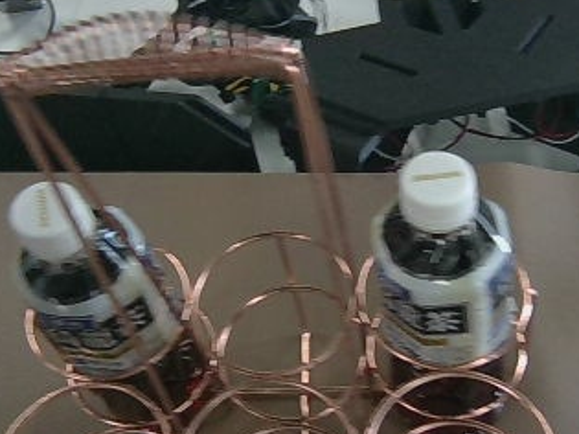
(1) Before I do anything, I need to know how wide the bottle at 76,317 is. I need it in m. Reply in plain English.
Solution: From the image, the width of the bottle at 76,317 is estimated at 0.058 m.
